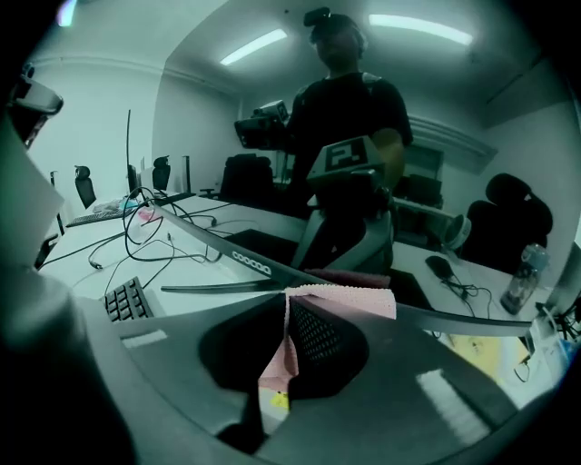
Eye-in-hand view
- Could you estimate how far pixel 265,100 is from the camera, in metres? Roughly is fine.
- I'd say 2.64 metres.
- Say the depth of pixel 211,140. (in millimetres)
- I'd estimate 2650 millimetres.
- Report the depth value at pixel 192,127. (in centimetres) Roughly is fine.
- Pixel 192,127 sits about 213 centimetres away.
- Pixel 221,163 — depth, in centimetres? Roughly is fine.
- Depth: 315 centimetres.
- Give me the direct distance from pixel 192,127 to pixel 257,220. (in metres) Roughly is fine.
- Somewhere around 3.26 metres.
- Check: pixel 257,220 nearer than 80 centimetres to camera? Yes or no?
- yes
